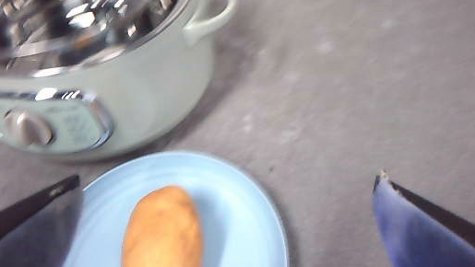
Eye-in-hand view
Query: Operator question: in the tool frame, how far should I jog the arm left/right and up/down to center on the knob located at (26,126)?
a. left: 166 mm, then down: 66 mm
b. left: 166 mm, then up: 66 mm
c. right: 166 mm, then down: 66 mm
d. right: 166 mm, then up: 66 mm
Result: a
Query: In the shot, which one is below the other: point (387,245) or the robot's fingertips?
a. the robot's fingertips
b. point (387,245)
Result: b
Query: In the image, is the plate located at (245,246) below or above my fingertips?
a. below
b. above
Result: a
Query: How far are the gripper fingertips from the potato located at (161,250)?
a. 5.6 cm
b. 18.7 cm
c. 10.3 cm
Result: b
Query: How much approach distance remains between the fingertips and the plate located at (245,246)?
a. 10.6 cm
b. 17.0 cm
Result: b
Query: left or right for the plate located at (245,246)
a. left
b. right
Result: b
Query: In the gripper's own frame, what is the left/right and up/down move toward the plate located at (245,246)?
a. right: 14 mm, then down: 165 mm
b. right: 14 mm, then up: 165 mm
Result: a
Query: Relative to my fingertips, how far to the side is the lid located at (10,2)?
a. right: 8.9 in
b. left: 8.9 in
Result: b
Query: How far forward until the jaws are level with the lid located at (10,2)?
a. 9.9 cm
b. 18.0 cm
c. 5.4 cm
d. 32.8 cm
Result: d
